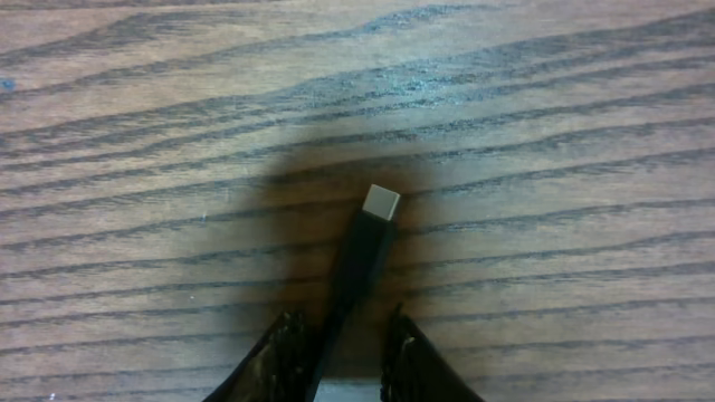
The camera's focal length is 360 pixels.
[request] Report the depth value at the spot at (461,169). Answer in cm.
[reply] 9.7 centimeters
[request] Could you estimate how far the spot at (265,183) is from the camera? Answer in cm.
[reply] 9.8 centimeters
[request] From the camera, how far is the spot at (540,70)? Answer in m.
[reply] 0.095 meters
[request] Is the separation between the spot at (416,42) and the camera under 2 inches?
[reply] No
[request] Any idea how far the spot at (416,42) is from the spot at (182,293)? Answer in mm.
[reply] 93 millimeters
